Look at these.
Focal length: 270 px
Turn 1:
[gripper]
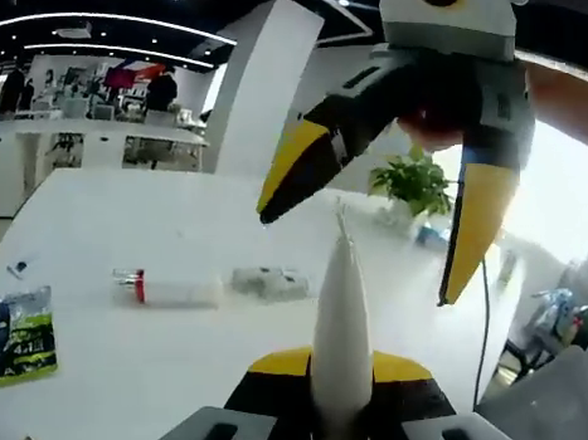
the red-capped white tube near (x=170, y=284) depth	340 millimeters.
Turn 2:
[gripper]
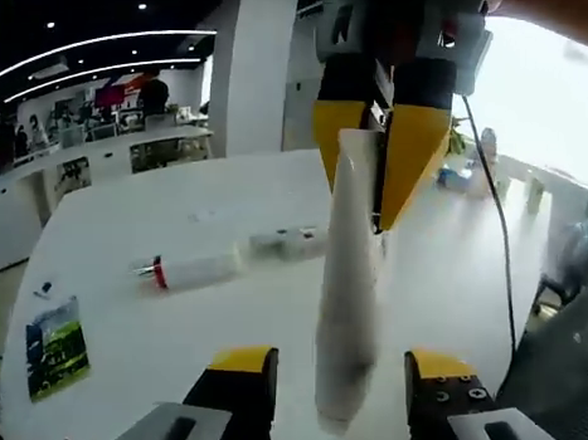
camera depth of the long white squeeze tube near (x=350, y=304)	89 millimeters.
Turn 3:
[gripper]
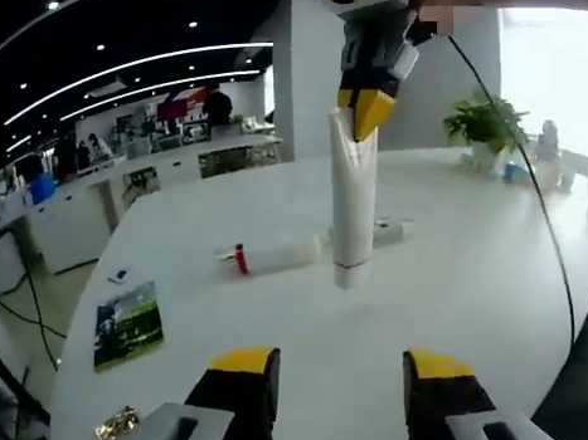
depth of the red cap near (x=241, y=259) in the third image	390 millimeters.
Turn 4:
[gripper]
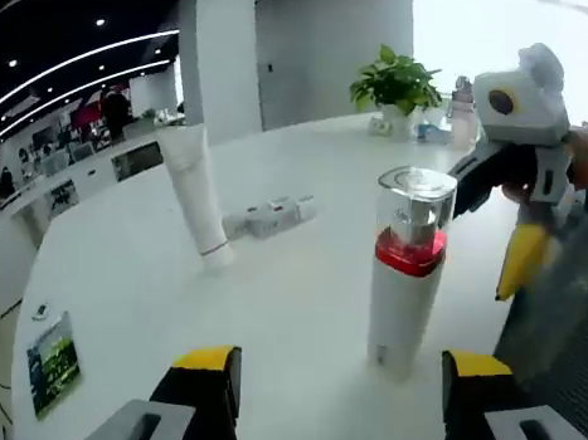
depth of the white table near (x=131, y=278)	362 millimeters.
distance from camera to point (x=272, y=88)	3384 millimeters.
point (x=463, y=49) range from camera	1563 millimeters.
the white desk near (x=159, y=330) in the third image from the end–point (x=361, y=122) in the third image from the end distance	317 millimeters.
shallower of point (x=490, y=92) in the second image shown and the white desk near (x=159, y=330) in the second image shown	The white desk near (x=159, y=330) in the second image shown.
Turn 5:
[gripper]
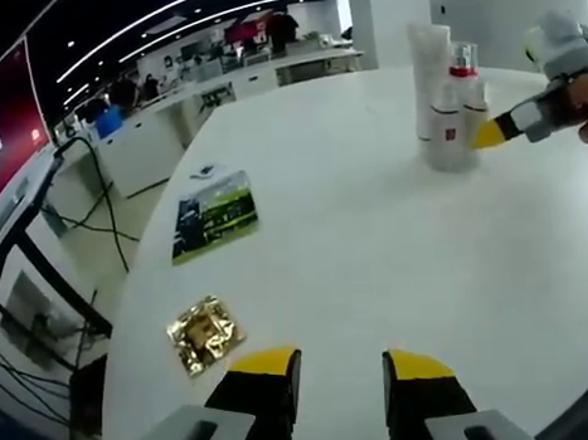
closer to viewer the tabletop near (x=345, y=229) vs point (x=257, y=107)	The tabletop near (x=345, y=229).
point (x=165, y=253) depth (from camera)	316 millimeters.
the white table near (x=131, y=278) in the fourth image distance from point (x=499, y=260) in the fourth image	552 millimeters.
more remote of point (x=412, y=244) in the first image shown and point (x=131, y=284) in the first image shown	Point (x=412, y=244) in the first image shown.
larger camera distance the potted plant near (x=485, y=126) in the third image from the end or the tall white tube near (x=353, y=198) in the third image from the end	The potted plant.
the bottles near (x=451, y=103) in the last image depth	243 millimeters.
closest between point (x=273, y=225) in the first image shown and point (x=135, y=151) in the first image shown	Point (x=273, y=225) in the first image shown.
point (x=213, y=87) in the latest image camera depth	2249 millimeters.
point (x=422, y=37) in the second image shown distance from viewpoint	77 millimeters.
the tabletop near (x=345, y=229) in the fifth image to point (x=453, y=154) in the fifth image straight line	172 millimeters.
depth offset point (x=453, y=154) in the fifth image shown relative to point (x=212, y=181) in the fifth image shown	-154 millimeters.
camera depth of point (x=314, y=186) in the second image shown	787 millimeters.
